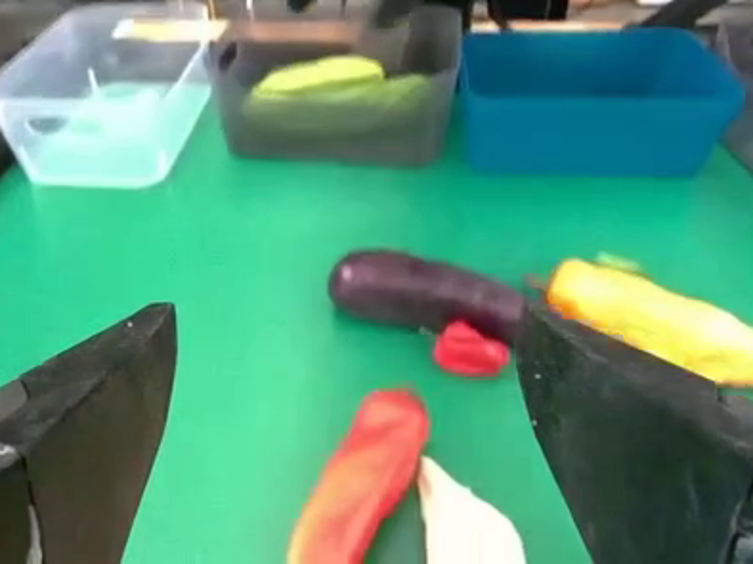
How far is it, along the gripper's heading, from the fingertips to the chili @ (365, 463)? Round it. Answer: approximately 12 cm
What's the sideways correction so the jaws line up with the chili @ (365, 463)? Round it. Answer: right by 2 cm
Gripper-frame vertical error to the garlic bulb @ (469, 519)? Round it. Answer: down by 14 cm
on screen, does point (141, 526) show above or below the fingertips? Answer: below
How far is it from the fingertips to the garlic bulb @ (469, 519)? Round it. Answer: approximately 18 cm
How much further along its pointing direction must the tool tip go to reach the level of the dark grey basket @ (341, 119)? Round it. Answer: approximately 38 cm
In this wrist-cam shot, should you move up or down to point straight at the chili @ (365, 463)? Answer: down
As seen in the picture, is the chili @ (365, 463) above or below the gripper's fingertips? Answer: below
